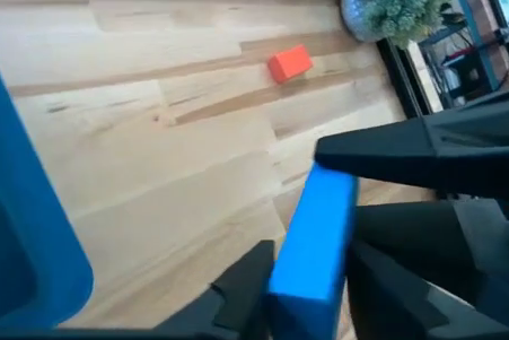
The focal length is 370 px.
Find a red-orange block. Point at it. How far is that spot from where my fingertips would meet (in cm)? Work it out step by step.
Where the fingertips would meet: pixel (314, 259), depth ≈ 11.0 cm
Red-orange block: pixel (291, 63), depth ≈ 42.8 cm
Ahead = object depth - fingertip depth = 42.8 - 11.0 = 31.8 cm
Right of the fingertips ≈ 0.4 cm
Down from the fingertips ≈ -17.3 cm
Total distance = √(ahead² + right² + down²) = √(31.8² + 0.4² + (-17.3)²) = 36.2 cm
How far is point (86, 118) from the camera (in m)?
0.270
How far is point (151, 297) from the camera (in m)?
0.271
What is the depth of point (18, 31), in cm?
25.2
